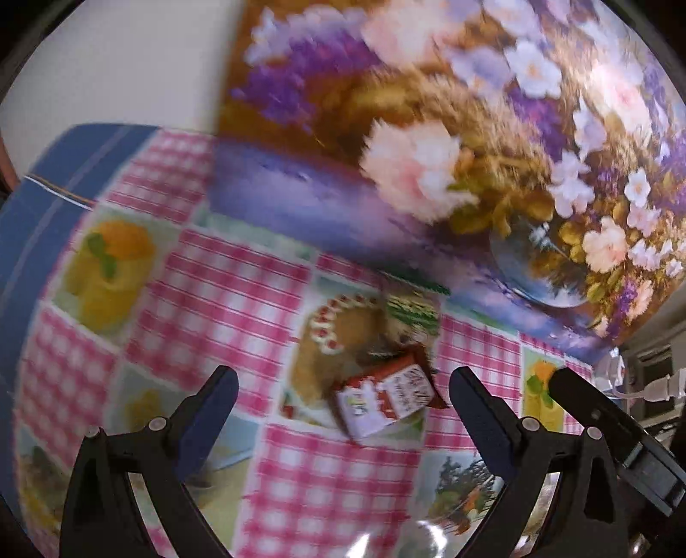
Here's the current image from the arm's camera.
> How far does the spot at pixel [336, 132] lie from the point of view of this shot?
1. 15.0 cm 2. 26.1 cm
1
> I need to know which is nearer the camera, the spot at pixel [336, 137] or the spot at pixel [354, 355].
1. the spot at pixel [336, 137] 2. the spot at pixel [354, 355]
1
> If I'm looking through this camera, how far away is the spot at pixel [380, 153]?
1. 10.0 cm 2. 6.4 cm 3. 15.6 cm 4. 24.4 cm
3
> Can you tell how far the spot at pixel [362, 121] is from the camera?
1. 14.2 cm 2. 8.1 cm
1
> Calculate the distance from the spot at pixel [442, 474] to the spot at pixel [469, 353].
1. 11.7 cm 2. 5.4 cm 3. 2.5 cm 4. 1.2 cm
1
